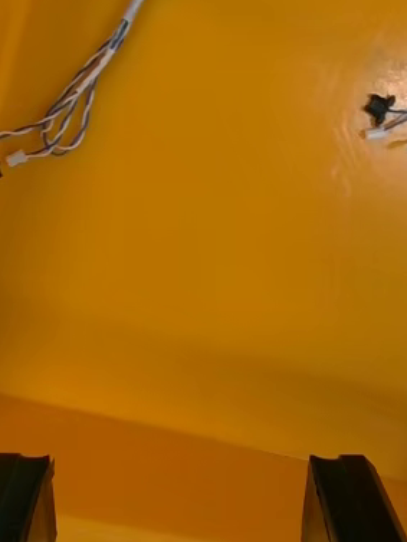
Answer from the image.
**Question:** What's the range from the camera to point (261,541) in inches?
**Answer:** 10.0 inches

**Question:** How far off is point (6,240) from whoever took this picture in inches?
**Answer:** 9.9 inches

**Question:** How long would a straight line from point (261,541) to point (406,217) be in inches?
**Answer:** 6.3 inches

